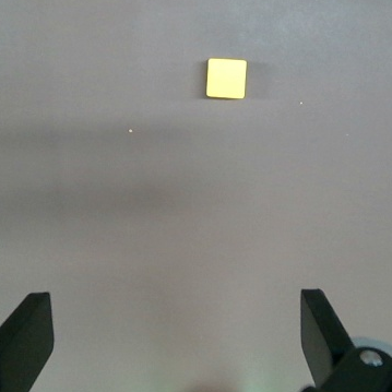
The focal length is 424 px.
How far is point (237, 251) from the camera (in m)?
0.64
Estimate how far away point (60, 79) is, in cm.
59.8
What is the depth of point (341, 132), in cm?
60.3
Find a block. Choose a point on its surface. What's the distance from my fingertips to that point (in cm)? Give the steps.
Where the fingertips would meet: pixel (176, 298), depth ≈ 16.4 cm
Block: pixel (226, 77), depth ≈ 56.1 cm
Forward = object depth − fingertip depth = 56.1 − 16.4 = 39.7 cm
Right of the fingertips ≈ 4.0 cm
Down from the fingertips ≈ -14.8 cm
Straight-line distance = √(forward² + right² + down²) = √(39.7² + 4.0² + (-14.8)²) = 42.6 cm
